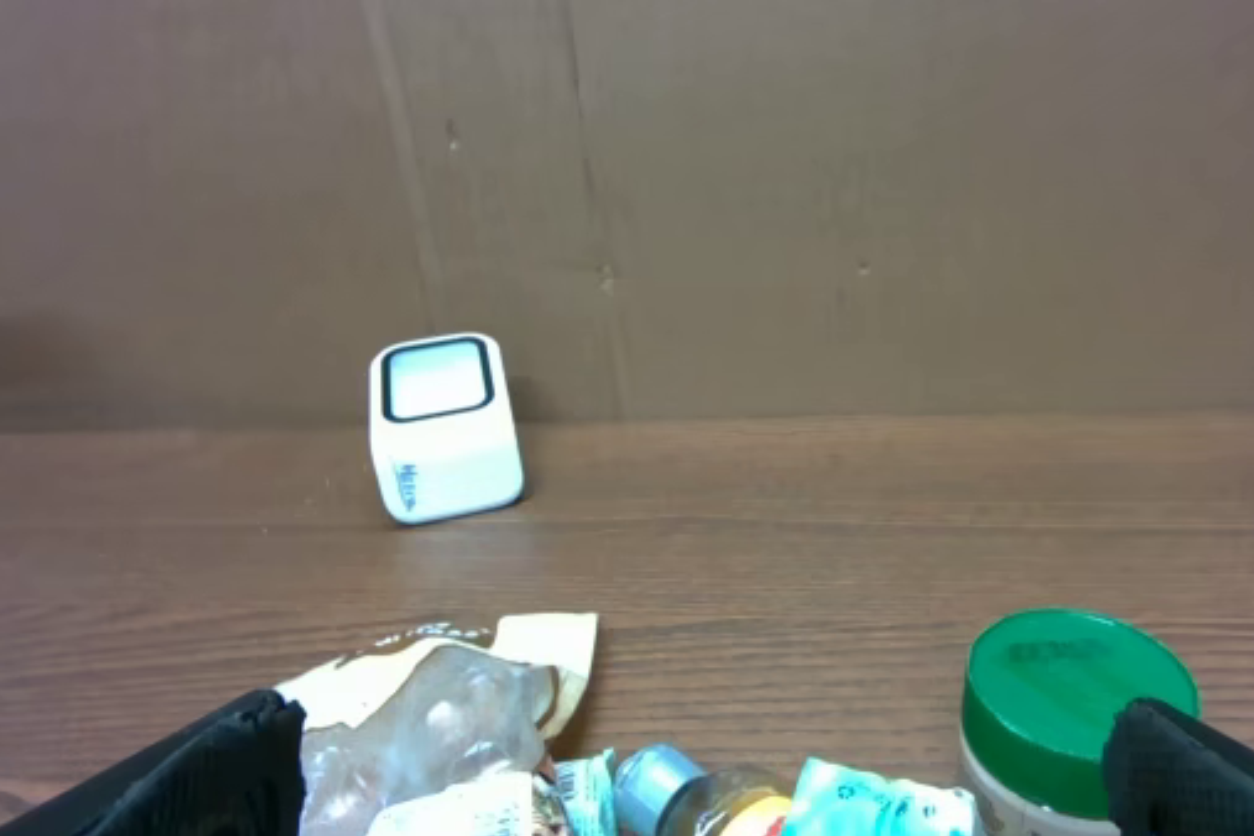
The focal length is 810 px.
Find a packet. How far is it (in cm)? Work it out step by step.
Location: (884, 832)
Edges: (787, 824), (980, 824)
Span in pixels = 980 - 787 = 193 px
Real span ≈ 5.1 cm
Depth = focal length · real span / span in pixels = 810 · 5.1 / 193 = 21.4 cm
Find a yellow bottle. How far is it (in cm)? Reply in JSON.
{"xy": [708, 817], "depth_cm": 25.8}
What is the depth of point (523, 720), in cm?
29.1
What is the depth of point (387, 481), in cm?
50.7
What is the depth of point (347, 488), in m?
0.583
